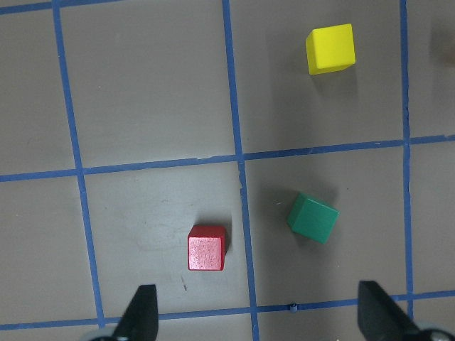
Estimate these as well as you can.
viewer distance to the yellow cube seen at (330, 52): 41.5 cm
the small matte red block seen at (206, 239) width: 5.0 cm
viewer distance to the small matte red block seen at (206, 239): 44.8 cm
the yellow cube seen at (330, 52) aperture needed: 6.1 cm
